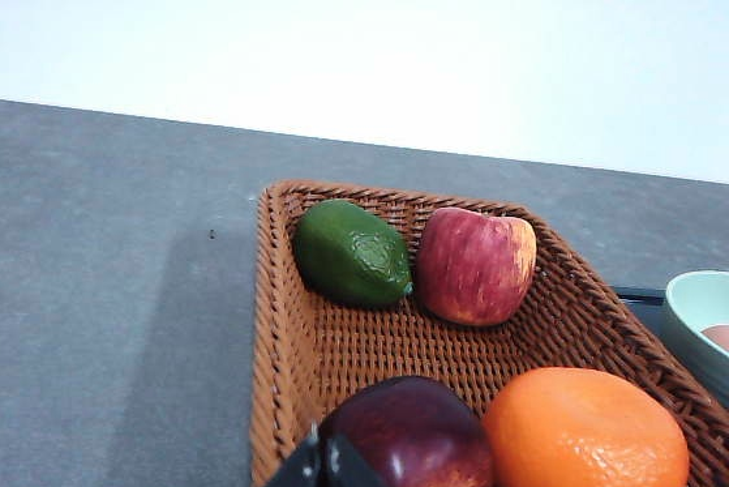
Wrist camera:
Q: To bring the red apple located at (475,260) to the basket located at (321,349), is the motion to the right or to the left in the image? Return JSON.
A: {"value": "left"}
Q: Is the green avocado narrow enough for the robot's fingers, which open to 4 inches? Return JSON.
A: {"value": true}
Q: In the image, should the basket located at (321,349) move up or down to reach the green avocado? Return JSON.
A: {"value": "up"}
Q: Do you think the red apple is too wide for the gripper fingers if they open to 4 inches? Return JSON.
A: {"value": false}
Q: Given the location of the green avocado located at (351,255), what camera-frame translation (left/right, up/down, forward/back) would bring the red apple located at (475,260) to it? In inches, please. Count right and up and forward as positive. Return JSON.
A: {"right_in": -2.8, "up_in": 0.2, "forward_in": 0.5}
